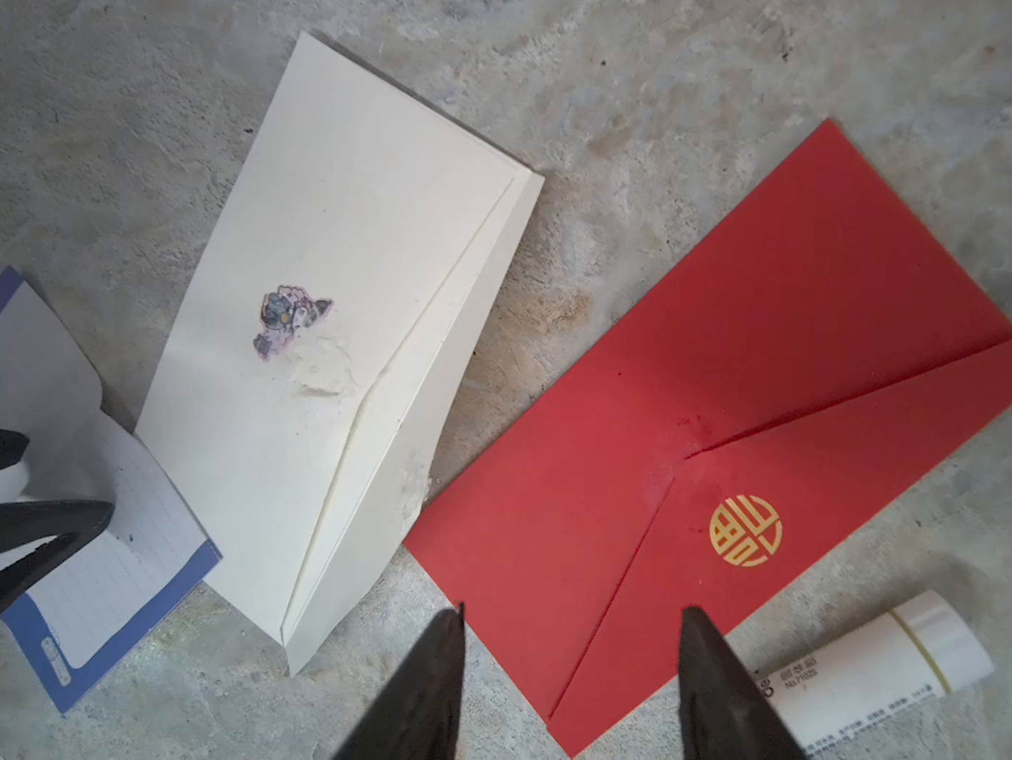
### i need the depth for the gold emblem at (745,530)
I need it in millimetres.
approximately 180 millimetres

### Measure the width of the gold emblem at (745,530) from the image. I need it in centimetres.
approximately 2.6 centimetres

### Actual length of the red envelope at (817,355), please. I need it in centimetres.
approximately 22.0 centimetres

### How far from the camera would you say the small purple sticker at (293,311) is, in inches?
approximately 8.3 inches

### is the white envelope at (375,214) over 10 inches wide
no

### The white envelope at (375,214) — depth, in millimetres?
approximately 202 millimetres

